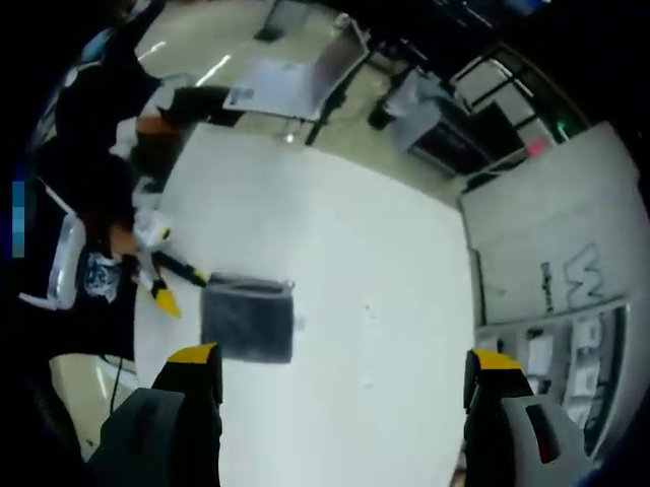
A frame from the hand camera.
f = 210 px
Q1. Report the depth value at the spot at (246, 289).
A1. ~412 millimeters

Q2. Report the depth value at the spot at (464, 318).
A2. ~777 millimeters

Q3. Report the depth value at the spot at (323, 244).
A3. ~564 millimeters

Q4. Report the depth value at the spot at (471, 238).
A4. ~2622 millimeters

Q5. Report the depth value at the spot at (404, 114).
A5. ~2033 millimeters

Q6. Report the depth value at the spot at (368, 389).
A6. ~502 millimeters

